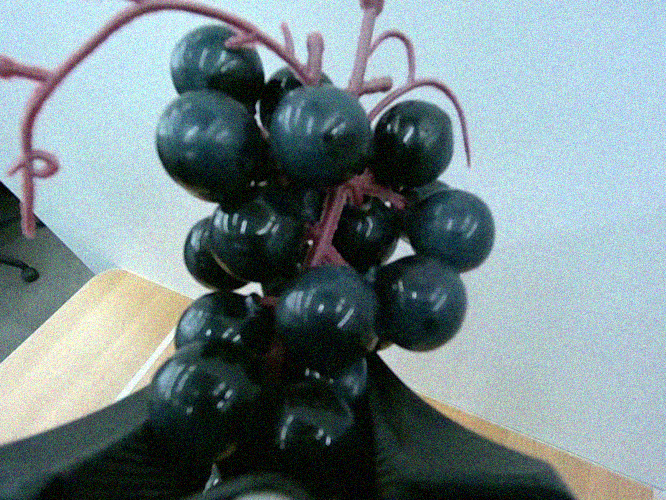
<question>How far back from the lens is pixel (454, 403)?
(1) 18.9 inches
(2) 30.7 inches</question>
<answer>1</answer>
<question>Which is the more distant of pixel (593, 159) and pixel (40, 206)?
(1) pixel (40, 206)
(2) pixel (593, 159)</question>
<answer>1</answer>
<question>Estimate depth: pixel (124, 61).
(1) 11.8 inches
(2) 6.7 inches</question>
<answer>1</answer>
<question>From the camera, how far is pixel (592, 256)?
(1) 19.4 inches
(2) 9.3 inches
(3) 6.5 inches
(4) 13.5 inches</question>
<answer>2</answer>
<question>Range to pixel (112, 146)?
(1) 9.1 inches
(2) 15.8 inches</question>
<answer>2</answer>
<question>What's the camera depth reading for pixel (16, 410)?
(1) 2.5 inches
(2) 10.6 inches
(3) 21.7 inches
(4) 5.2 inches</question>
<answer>3</answer>
